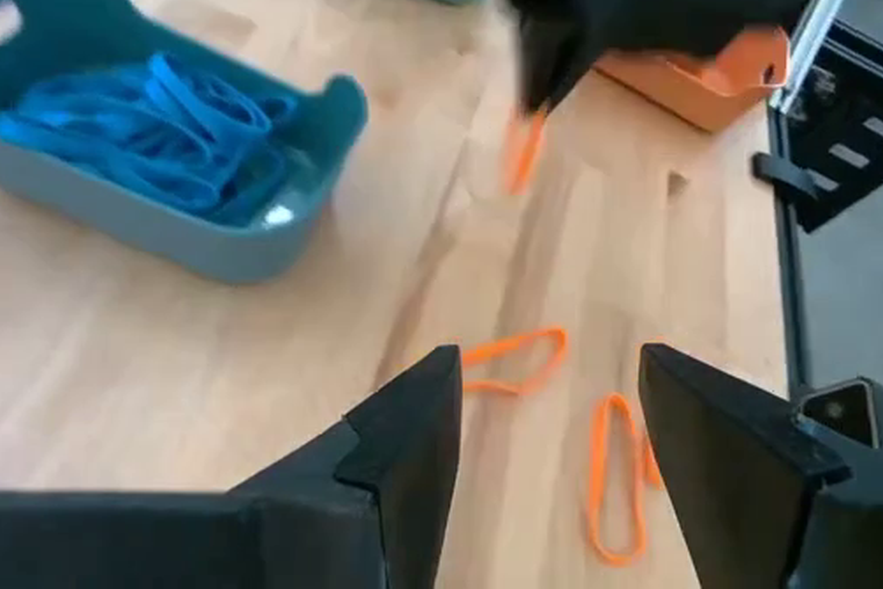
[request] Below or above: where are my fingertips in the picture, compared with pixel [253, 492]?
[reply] Above
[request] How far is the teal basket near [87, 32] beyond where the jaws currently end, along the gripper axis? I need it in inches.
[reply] 7.2 in
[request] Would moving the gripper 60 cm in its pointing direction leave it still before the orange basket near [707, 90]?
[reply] No
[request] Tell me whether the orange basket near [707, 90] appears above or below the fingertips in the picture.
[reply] Above
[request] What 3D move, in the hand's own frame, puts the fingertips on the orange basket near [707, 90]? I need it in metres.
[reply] 0.141 m right / 0.043 m up / 0.333 m forward
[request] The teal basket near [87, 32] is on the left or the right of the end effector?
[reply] Left
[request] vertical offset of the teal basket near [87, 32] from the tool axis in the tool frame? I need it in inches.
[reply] 2.9 in up
